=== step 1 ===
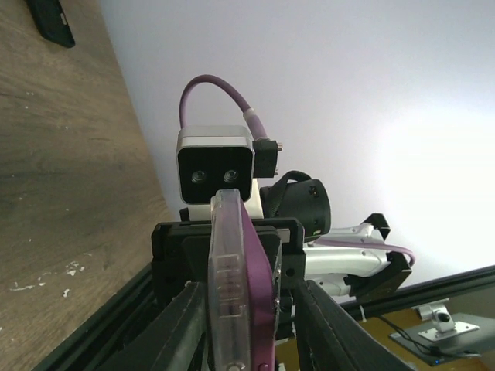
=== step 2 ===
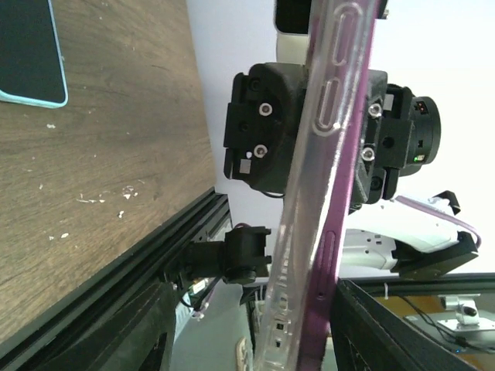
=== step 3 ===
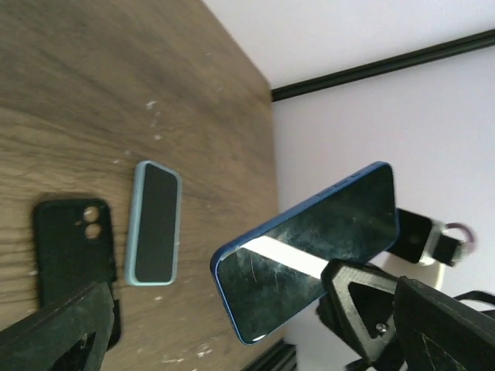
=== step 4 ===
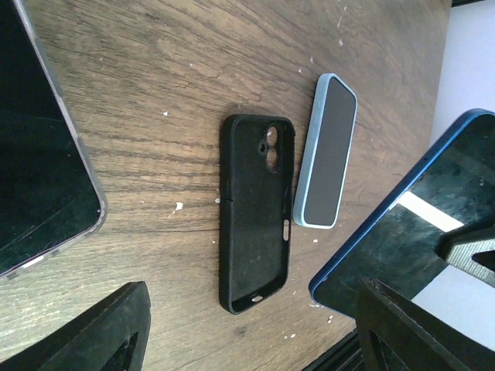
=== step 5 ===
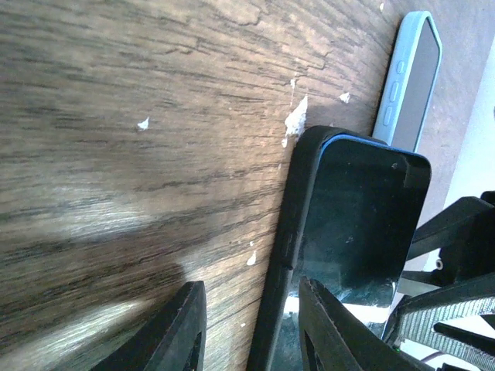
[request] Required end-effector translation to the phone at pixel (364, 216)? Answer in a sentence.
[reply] My fingers reach the phone at pixel (364, 216) once I move 2.0 inches right, 0.0 inches up and 2.0 inches forward.
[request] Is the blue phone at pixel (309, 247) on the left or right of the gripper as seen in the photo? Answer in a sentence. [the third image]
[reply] Relative to the gripper, the blue phone at pixel (309, 247) is on the right.
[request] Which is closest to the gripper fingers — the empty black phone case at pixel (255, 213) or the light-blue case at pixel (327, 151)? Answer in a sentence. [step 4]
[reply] Of the empty black phone case at pixel (255, 213) and the light-blue case at pixel (327, 151), the fingers are closer to the empty black phone case.
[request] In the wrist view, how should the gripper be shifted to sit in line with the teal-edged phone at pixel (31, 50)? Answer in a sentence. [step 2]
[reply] Aligning the claw with the teal-edged phone at pixel (31, 50) in the tool frame takes 7.5 inches left and 2.8 inches up.
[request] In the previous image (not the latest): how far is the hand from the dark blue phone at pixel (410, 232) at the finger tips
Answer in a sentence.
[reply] The distance from the fingertips to the dark blue phone at pixel (410, 232) is 5.1 inches.
